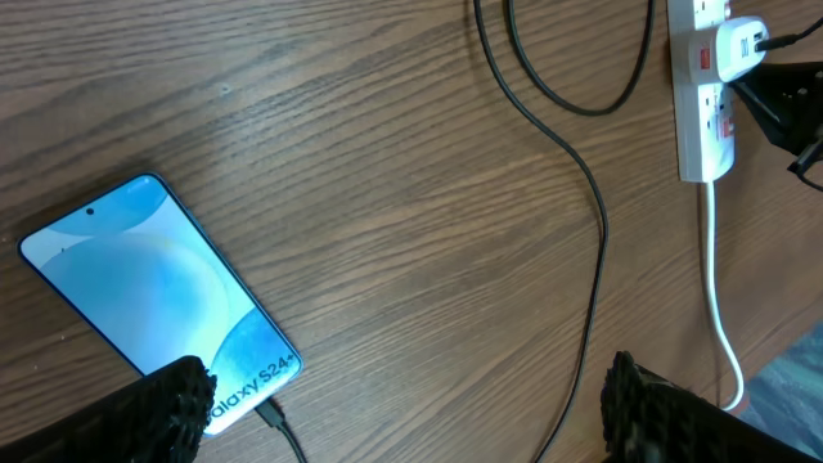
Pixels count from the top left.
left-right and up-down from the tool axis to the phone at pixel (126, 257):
Left 0.156 m, then down 0.040 m.
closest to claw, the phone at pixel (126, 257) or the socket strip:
The phone.
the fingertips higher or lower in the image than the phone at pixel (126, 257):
Lower.
